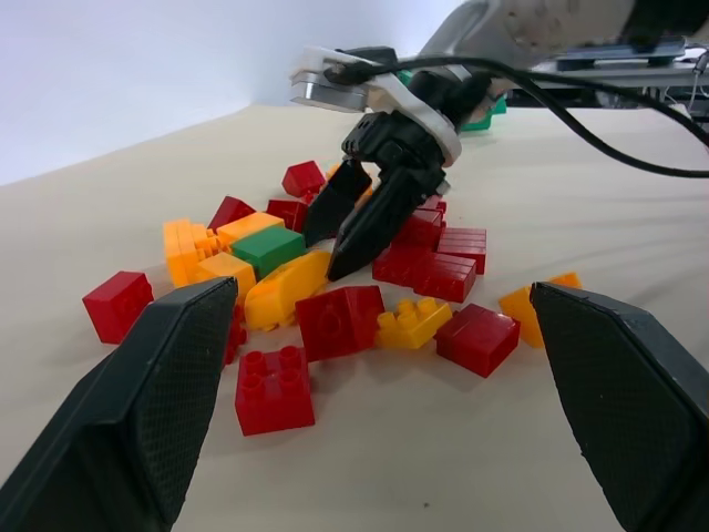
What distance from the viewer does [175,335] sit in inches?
2.71

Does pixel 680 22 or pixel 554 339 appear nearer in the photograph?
pixel 554 339

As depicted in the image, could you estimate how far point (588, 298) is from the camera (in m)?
0.08

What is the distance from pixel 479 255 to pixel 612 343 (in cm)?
21.1

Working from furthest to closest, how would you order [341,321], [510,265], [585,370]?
[510,265]
[341,321]
[585,370]

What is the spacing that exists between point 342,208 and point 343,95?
0.10 metres

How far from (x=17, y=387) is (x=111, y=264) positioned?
130 millimetres

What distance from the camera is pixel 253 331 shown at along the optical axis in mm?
249

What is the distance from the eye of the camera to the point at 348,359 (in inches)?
8.95

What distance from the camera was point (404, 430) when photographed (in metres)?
0.18

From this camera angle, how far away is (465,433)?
181mm

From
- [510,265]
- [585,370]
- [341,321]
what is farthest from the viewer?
[510,265]

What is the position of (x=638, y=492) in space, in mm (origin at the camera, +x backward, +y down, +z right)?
(-67, 35, 44)

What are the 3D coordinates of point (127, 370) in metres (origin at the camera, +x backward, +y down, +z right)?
(-0.063, 0.015, -0.033)

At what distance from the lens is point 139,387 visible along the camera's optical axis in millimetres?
61

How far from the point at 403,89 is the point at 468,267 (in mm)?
111

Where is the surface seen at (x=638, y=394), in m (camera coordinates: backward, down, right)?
(-0.067, 0.020, 0.044)

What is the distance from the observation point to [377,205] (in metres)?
0.26

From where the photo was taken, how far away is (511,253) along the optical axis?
1.007 feet

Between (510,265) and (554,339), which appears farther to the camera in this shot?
(510,265)

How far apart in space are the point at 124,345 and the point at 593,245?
0.32 meters

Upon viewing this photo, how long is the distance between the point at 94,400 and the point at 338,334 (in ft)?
0.53
